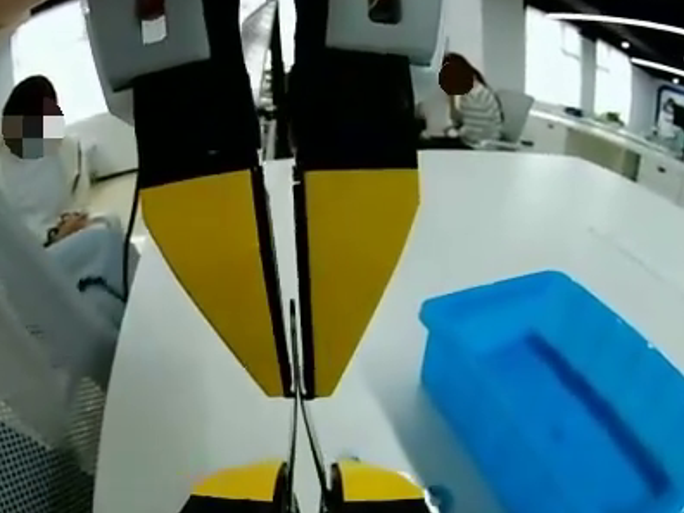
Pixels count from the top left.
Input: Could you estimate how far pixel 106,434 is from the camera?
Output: Approximately 156 millimeters.
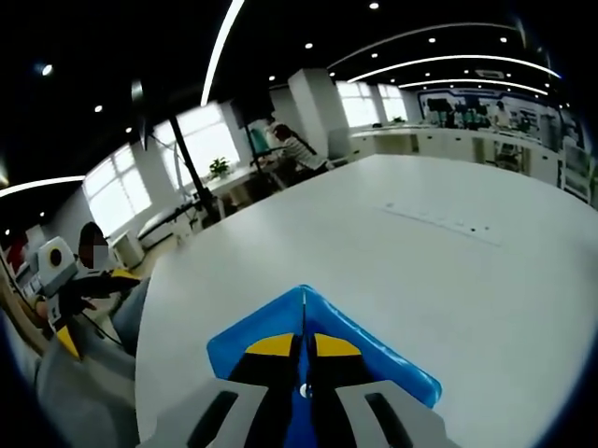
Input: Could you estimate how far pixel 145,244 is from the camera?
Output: Approximately 3325 millimeters.
